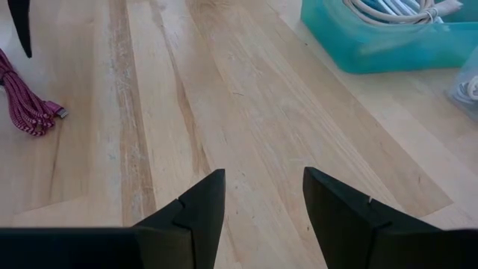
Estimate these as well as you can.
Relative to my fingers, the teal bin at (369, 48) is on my right.
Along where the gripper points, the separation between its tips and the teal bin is 21.5 cm.
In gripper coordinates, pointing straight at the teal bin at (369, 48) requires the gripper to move up.
